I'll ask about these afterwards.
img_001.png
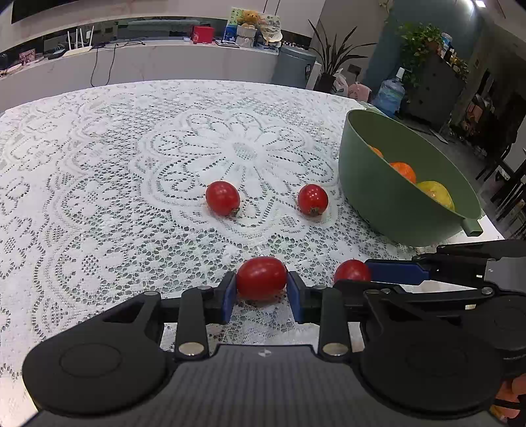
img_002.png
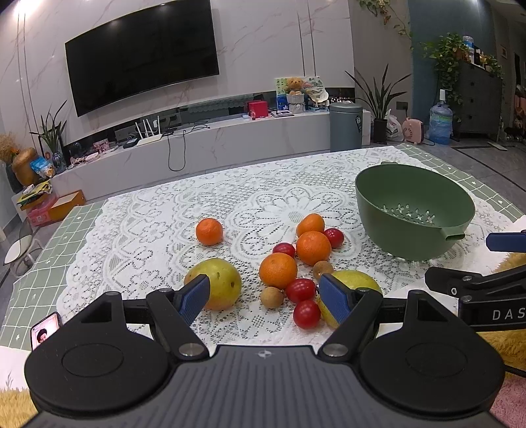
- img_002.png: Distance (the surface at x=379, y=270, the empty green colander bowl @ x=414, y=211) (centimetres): 17
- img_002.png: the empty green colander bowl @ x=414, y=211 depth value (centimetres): 39
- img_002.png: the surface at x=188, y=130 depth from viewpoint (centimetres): 169
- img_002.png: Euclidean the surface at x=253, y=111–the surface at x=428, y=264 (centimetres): 174
